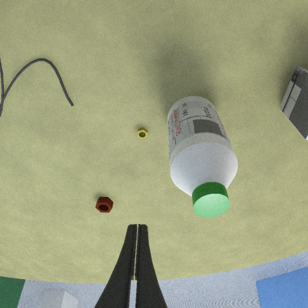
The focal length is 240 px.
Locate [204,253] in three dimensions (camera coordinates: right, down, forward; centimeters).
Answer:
(11.5, 22.5, 49.9)

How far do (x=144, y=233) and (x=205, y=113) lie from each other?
0.510 feet

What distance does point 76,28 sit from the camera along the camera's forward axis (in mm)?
230

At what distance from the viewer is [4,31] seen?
22.5 centimetres

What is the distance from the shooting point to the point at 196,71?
0.854 feet

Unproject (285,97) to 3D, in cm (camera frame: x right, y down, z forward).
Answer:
(16.9, -7.1, 26.7)

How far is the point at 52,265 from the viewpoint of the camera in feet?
1.894

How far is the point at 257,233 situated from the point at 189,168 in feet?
1.155

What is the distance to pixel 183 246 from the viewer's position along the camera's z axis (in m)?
0.480

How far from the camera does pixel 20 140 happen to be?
0.322 metres

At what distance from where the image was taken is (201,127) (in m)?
0.218

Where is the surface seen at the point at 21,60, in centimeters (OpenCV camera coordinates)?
(-16.5, -11.6, 24.9)

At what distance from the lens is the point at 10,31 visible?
22.5cm

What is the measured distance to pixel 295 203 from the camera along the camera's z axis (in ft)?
1.304
